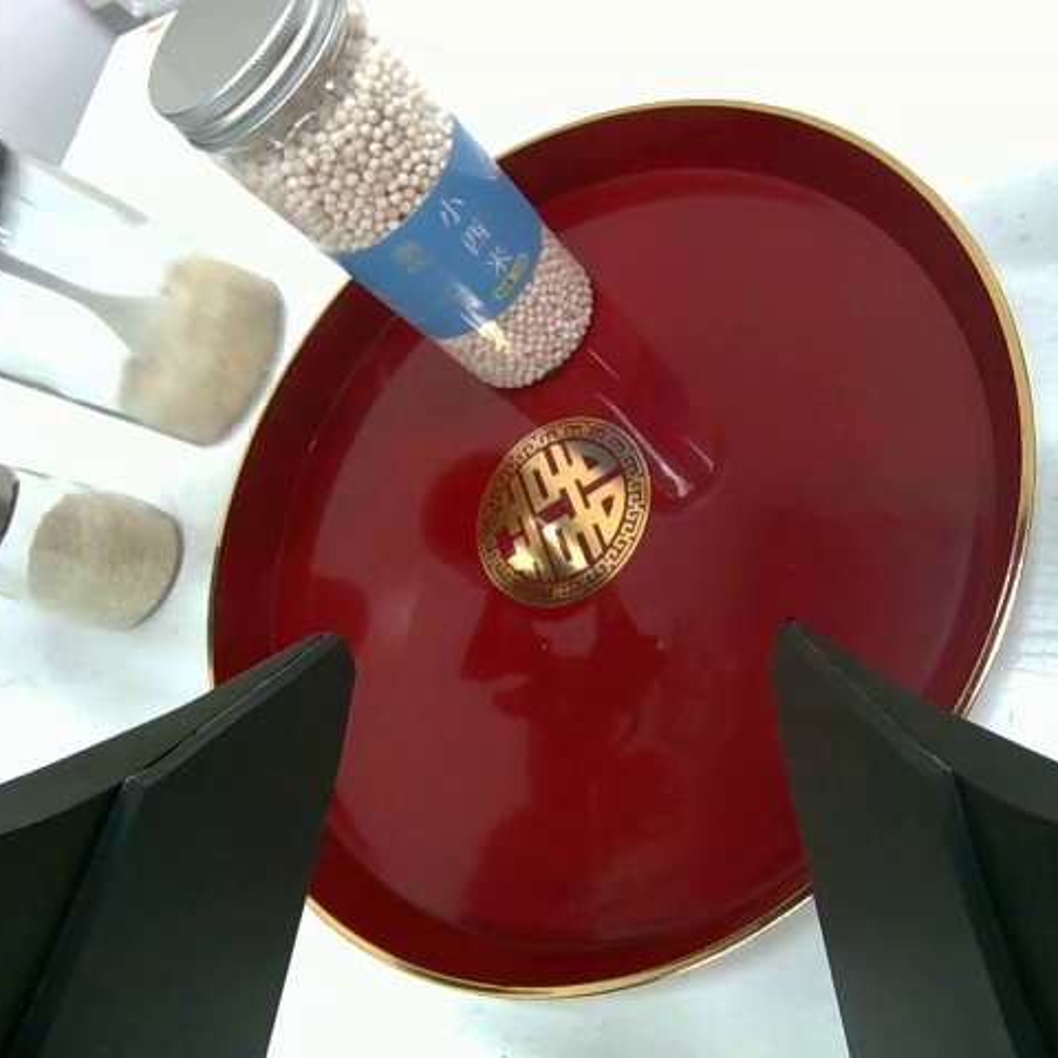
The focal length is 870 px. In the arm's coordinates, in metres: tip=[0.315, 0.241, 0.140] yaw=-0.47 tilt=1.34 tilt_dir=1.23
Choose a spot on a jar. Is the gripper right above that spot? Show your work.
Jar: pixel (303, 100)
Where the gripper would land: (779, 756)
Offset right in the image ≈ -0.059 m
Offset up in the image ≈ 0.145 m
Image right, in the arm's axes = (cos(yaw), sin(yaw)) = (cos(-0.47), sin(-0.47)) = (0.892, -0.453)
Image up, in the arm's axes = (-sin(yaw), cos(yaw)) = (0.453, 0.892)
Move = offset right × image right + offset up × image up = -0.059 × (0.892, -0.453) + 0.145 × (0.453, 0.892) = (0.013, 0.156) m
Goal = tip + move = (0.315, 0.241) + (0.013, 0.156) = (0.328, 0.397) m
Length of the move = √(0.013² + 0.156²) = 0.157 m
Lined up (within 0.02 m)? 0.157 ≥ 0.02, so no
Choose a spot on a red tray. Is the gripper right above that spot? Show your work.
Red tray: pixel (783, 430)
Where the gripper would land: (779, 756)
Offset right in the image ≈ 0.013 m
Offset up in the image ≈ 0.098 m
Image right, in the arm's axes = (cos(yaw), sin(yaw)) = (cos(-0.47), sin(-0.47)) = (0.892, -0.453)
Image up, in the arm's axes = (-sin(yaw), cos(yaw)) = (0.453, 0.892)
Move = offset right × image right + offset up × image up = 0.013 × (0.892, -0.453) + 0.098 × (0.453, 0.892) = (0.056, 0.082) m
Goal = tip + move = (0.315, 0.241) + (0.056, 0.082) = (0.371, 0.323) m
Length of the move = √(0.056² + 0.082²) = 0.099 m
Lined up (within 0.02 m)? 0.099 ≥ 0.02, so no
